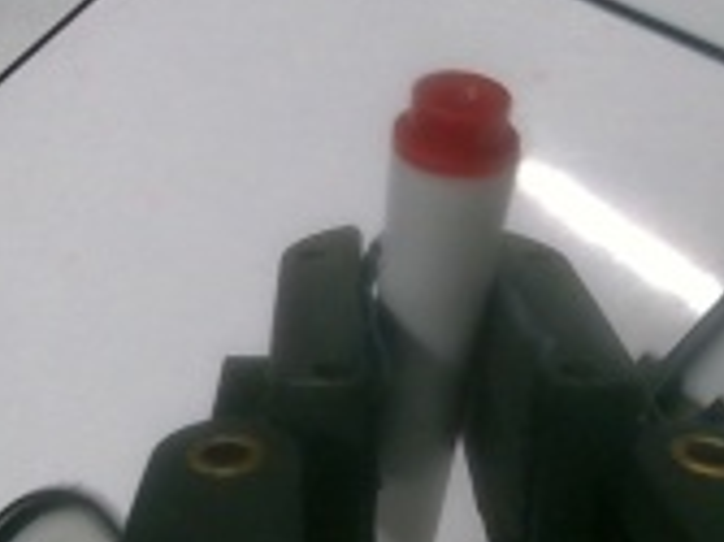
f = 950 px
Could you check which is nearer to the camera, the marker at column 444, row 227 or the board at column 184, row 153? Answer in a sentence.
The marker is in front.
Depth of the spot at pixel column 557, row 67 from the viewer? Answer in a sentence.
It's roughly 8.5 in from the lens.
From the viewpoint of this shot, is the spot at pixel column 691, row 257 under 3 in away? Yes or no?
No
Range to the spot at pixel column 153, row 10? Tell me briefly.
Looks like 10.6 in.
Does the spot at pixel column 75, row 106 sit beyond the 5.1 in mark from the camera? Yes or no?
Yes
